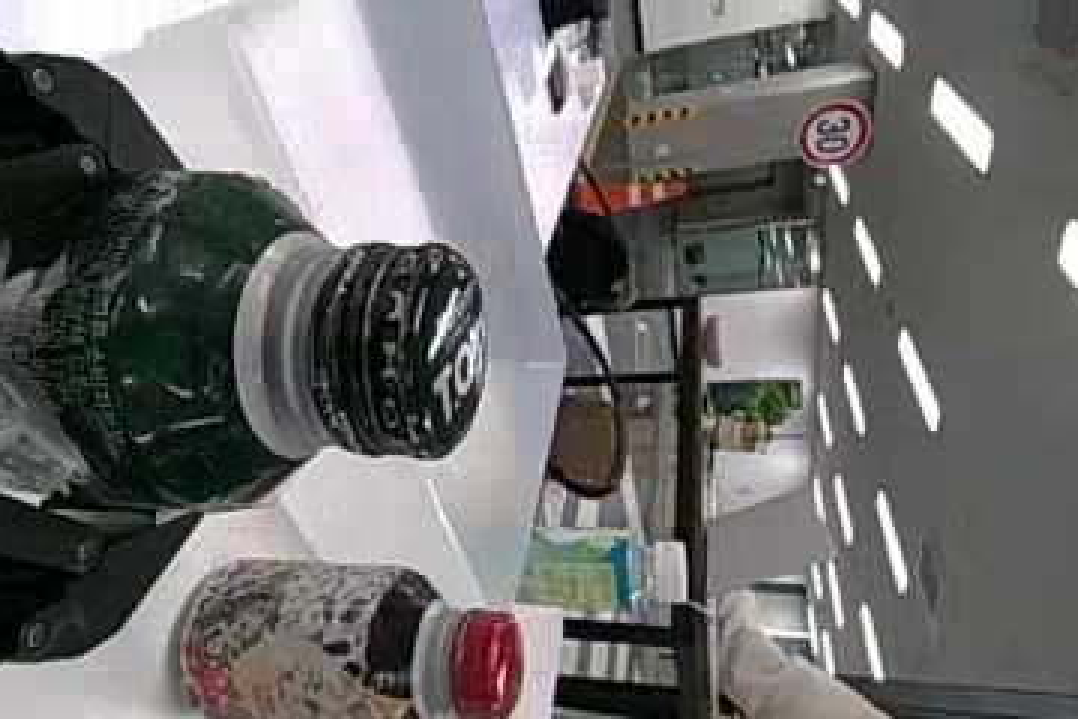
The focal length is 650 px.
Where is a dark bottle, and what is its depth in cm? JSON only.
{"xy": [318, 639], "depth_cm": 23.3}
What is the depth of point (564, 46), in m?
1.486
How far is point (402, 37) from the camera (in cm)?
43.7
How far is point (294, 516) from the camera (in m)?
0.334
